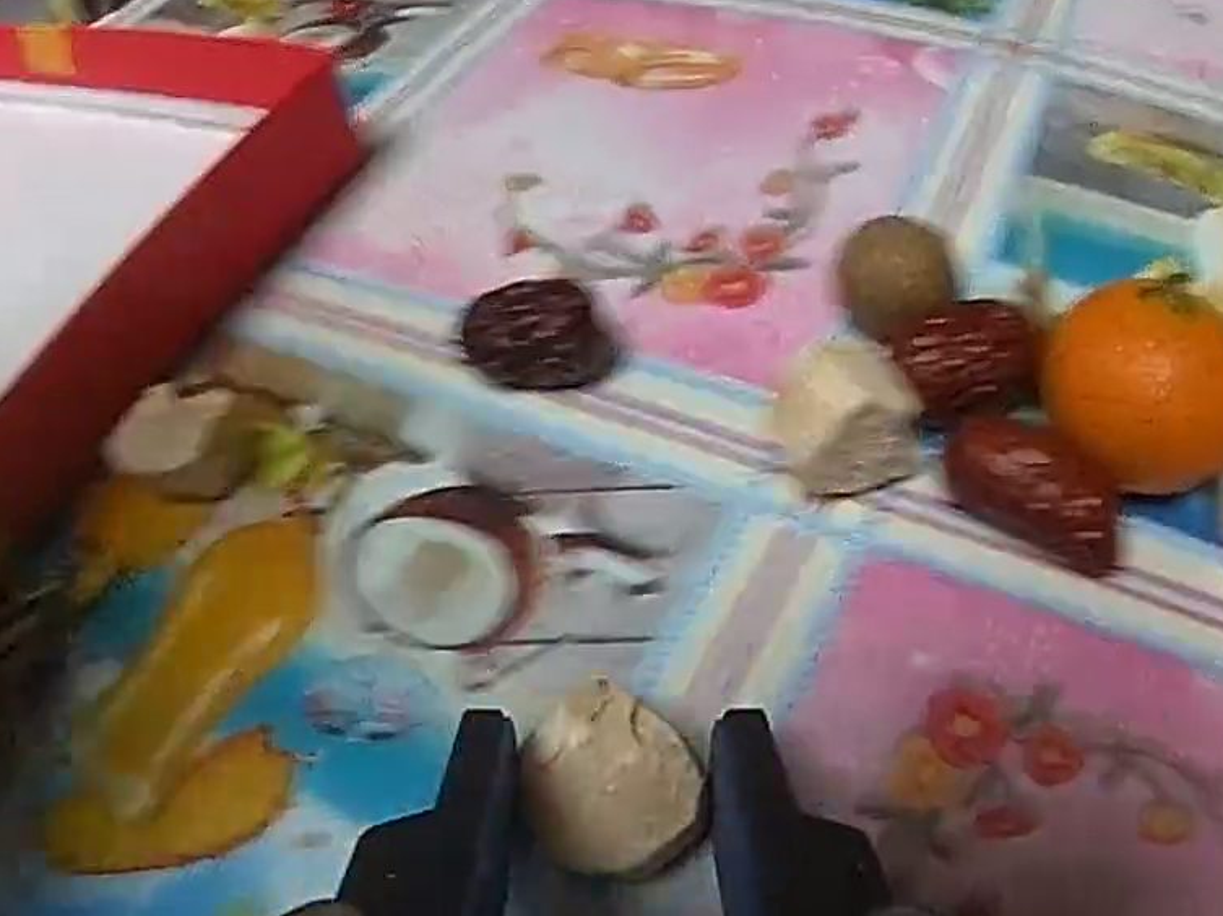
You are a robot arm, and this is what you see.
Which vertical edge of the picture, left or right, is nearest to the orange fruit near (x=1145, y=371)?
right
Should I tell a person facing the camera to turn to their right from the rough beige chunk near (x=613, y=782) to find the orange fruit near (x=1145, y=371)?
no
